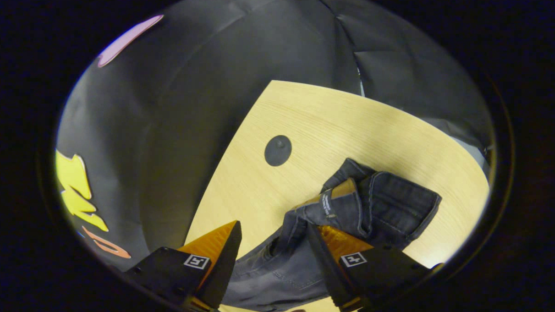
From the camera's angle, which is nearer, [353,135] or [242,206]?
[353,135]

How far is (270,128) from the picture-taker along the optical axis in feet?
0.921

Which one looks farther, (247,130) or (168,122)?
(247,130)

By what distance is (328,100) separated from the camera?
219 mm

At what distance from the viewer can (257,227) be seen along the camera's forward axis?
0.737 feet

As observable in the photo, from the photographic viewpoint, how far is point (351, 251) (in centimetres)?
6.7

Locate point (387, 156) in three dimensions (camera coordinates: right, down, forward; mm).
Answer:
(136, -2, 143)

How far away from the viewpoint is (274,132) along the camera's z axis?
0.270m

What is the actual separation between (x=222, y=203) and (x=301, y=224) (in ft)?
0.746

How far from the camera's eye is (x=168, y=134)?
22.8cm

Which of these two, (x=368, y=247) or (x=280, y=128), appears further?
(x=280, y=128)

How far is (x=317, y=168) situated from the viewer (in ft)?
0.652

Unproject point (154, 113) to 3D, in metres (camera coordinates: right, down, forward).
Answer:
(-0.222, -0.092, 0.185)

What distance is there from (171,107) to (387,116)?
0.358 metres

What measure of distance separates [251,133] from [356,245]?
0.955ft

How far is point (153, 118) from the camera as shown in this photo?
187 mm

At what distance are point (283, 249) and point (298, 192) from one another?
95 millimetres
